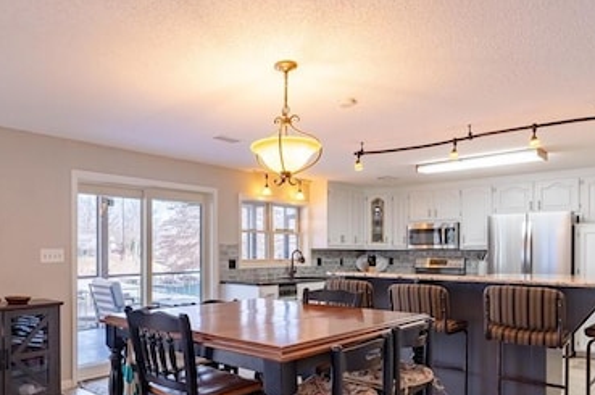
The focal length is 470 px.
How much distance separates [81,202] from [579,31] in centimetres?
383

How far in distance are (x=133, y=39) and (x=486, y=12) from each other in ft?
5.09

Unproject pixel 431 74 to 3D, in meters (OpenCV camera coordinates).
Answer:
(0.73, -0.67, 2.93)

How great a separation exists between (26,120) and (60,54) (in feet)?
4.65

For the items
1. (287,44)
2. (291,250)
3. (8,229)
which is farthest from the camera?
(291,250)

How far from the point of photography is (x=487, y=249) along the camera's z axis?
21.5ft

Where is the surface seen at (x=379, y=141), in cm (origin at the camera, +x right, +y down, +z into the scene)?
(71, -49, 454)

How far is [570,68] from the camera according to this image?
9.58ft

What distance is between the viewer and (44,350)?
3.32 meters

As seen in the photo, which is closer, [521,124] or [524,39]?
[524,39]

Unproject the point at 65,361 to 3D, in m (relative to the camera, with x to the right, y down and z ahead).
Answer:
(-2.07, 1.46, 3.83)

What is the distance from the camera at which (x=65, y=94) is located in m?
2.94

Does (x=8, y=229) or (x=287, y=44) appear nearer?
(x=287, y=44)

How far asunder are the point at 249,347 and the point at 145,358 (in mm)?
577

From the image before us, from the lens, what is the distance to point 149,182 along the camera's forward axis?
15.5ft

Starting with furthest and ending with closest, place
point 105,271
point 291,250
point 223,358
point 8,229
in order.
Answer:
point 291,250
point 105,271
point 8,229
point 223,358

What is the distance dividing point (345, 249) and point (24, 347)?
487 cm

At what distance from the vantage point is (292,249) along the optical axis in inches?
261

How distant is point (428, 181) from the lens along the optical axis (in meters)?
7.06

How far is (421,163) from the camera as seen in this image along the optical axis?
553 cm

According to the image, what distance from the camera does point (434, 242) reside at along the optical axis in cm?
689

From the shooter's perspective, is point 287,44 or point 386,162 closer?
point 287,44

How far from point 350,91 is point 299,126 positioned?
87cm
